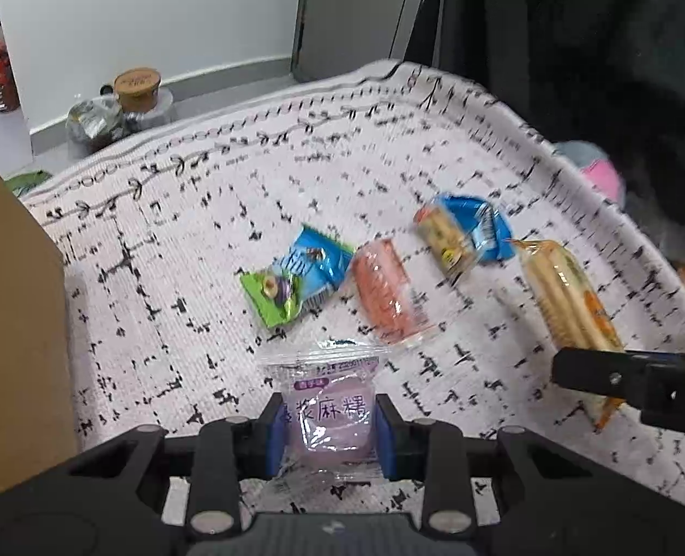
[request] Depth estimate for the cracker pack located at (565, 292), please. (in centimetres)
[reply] roughly 16.7 centimetres
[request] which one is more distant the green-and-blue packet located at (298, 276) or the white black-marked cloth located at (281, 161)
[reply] the white black-marked cloth
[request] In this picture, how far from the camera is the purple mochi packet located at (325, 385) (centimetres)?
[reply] roughly 13.6 centimetres
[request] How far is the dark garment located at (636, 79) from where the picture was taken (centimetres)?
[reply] roughly 22.6 centimetres
